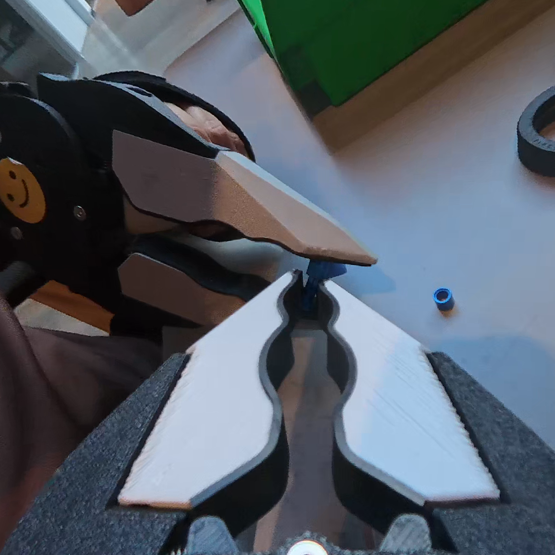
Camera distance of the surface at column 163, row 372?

approx. 9.0 cm

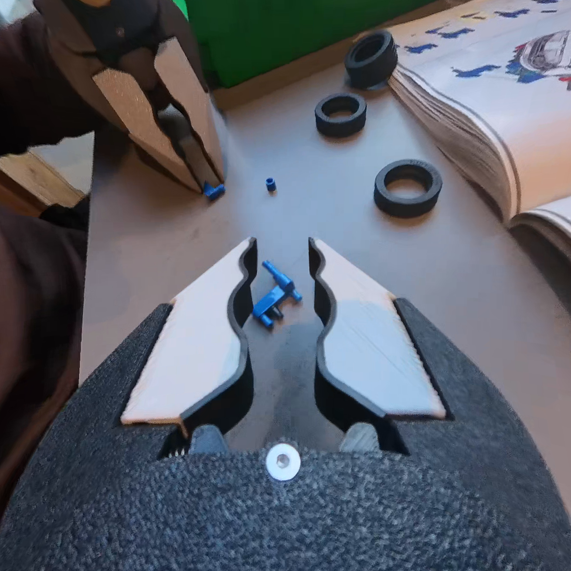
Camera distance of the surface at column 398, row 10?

approx. 31.1 cm

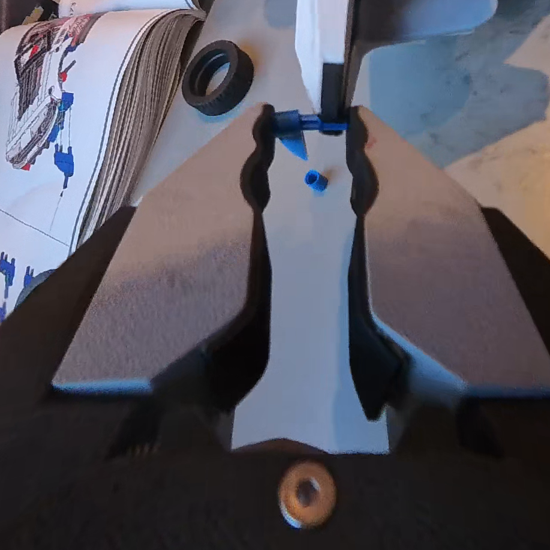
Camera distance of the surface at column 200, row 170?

approx. 10.3 cm

